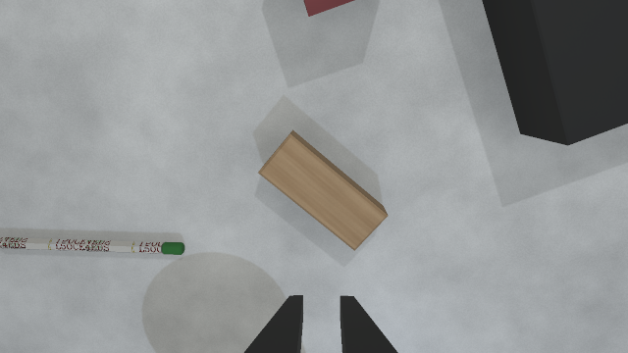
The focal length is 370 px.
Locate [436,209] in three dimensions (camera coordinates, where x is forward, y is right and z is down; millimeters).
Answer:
(219, 72, 19)

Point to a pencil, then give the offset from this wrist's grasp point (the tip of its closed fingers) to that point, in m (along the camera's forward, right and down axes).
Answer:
[92,245], offset (0.117, -0.134, 0.005)

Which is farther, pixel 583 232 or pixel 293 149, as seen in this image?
pixel 583 232

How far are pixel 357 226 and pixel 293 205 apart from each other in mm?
41

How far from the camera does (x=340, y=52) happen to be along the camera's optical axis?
20.0cm

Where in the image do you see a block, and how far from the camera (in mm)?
(323,190), 198 mm

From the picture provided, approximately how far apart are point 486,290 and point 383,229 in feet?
0.249

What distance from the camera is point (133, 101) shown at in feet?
0.687

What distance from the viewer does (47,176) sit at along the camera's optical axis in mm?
221

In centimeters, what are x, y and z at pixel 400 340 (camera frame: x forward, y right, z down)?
(24.1, 5.6, 10.6)

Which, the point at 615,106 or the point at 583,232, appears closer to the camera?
the point at 615,106

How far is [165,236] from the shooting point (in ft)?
0.748

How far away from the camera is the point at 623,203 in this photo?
21.5 cm

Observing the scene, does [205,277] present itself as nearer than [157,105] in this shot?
No

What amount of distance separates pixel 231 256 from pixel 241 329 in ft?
0.170

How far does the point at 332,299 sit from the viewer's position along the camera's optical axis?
23.5 centimetres

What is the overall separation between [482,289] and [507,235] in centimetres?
3.7

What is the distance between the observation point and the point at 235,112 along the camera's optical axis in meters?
0.209

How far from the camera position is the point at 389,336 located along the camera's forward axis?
24.0 centimetres
